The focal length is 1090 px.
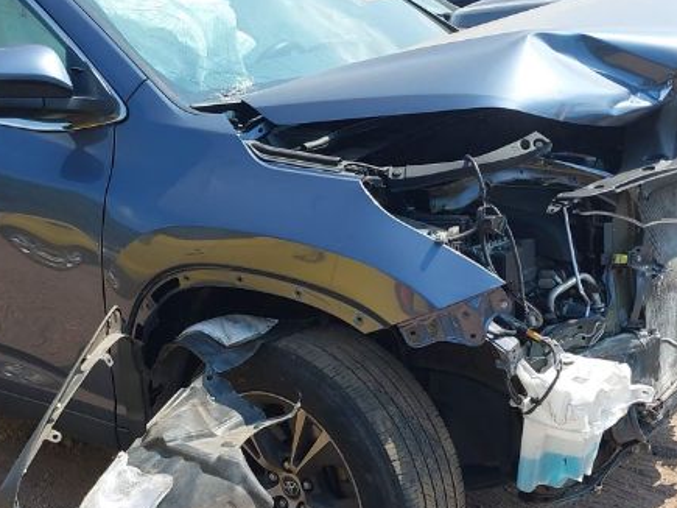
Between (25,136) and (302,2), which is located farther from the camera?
(302,2)

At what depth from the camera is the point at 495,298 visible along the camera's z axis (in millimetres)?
2630

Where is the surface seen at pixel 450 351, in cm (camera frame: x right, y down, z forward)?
(30, 26, 292)

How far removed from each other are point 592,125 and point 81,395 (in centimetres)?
167

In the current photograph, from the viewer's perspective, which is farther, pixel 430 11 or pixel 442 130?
pixel 430 11

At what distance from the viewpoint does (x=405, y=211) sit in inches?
115

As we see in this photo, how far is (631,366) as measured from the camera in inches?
119

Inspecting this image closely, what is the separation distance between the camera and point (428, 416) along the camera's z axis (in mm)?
2804

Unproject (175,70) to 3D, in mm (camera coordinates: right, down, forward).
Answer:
(-484, -539, 3242)

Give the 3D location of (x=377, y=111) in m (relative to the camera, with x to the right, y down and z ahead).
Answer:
(0.10, -0.37, 2.91)

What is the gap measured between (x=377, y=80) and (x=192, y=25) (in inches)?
29.9

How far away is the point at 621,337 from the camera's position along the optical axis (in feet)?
9.91

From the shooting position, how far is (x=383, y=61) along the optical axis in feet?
10.7

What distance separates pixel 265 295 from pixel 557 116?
2.95 ft

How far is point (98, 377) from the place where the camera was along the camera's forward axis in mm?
3205

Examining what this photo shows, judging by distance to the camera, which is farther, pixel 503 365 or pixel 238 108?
pixel 238 108

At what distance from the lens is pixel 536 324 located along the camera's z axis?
9.20 ft

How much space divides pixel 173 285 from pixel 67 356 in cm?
49

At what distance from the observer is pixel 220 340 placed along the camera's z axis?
2.80 m

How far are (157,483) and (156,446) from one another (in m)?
0.13

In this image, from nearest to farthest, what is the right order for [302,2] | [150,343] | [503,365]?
[503,365] < [150,343] < [302,2]

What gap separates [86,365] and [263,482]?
69 centimetres

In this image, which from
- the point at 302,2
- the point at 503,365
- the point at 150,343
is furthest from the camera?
the point at 302,2
